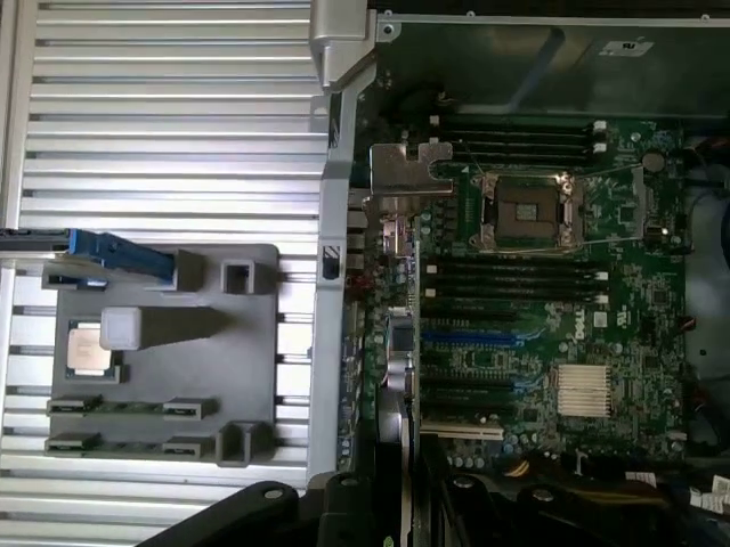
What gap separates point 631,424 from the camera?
15.32 inches

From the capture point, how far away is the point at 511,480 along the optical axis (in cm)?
36.9

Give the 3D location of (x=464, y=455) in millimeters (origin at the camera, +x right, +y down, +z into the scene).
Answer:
(89, 155, 393)

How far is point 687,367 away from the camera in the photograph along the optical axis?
1.285 feet

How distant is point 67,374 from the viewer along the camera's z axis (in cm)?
41.6

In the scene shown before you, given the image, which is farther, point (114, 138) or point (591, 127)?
point (114, 138)

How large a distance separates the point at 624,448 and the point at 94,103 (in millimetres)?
605

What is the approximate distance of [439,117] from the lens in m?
0.408

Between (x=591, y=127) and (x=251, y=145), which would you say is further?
(x=251, y=145)

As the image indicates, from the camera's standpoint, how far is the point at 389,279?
16.12 inches

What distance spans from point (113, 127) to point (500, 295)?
416 millimetres

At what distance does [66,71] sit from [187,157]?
164mm

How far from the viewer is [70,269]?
1.121ft

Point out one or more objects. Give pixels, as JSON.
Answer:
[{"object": "gpu", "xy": [405, 343]}]

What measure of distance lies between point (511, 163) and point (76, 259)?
0.356 meters

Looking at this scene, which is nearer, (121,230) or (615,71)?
(615,71)

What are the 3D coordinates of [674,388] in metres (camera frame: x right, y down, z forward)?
(0.273, 0.096, 0.390)

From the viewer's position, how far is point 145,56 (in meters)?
0.456
